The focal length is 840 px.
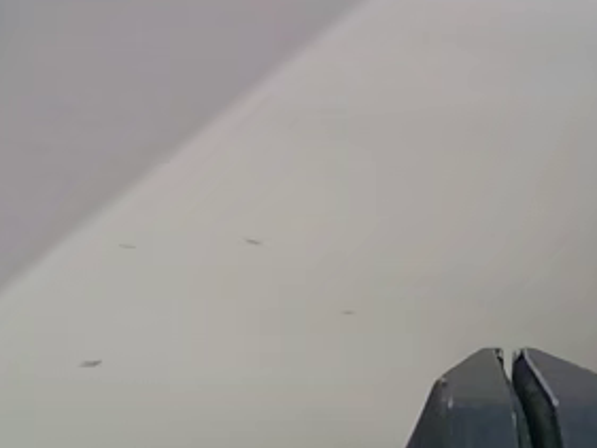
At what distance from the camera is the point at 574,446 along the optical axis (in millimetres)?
68

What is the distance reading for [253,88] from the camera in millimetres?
278

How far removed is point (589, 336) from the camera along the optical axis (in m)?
0.146

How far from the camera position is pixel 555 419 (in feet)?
0.235

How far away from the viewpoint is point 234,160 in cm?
24.5

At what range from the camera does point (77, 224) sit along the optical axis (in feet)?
0.800

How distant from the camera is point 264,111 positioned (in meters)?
0.263
